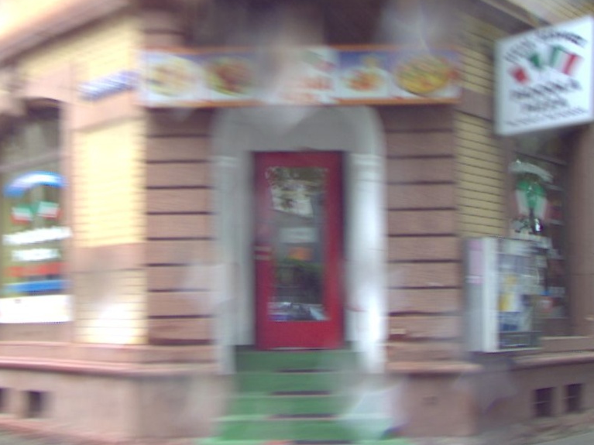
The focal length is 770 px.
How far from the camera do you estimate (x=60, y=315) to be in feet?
26.6

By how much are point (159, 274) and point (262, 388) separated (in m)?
1.40

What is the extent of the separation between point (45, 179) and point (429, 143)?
507 centimetres

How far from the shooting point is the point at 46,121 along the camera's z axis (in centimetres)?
988

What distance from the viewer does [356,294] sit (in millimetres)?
7532

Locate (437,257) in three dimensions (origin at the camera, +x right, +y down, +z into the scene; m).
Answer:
(1.25, 0.31, 7.27)

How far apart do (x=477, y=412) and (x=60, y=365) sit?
13.5ft

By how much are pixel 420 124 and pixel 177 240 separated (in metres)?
2.44

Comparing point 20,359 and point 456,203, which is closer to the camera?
point 456,203

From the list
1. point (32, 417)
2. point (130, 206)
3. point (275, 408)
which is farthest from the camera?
point (32, 417)

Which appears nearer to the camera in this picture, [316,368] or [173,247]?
[173,247]

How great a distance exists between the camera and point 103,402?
7189 mm

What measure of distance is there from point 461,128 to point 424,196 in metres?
0.71

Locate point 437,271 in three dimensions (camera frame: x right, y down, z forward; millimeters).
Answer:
(1249, 436, 7251)

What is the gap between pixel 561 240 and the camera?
9.87 m

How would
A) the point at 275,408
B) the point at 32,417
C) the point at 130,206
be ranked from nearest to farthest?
the point at 275,408, the point at 130,206, the point at 32,417

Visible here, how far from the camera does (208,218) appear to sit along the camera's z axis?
708 centimetres

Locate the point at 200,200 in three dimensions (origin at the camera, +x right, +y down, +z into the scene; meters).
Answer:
(-0.90, -0.20, 7.08)

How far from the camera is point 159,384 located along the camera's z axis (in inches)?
269

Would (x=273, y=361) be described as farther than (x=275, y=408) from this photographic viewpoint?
Yes

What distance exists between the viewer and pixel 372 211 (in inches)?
295

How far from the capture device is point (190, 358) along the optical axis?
687cm

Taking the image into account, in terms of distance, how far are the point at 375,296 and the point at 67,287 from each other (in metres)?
3.17
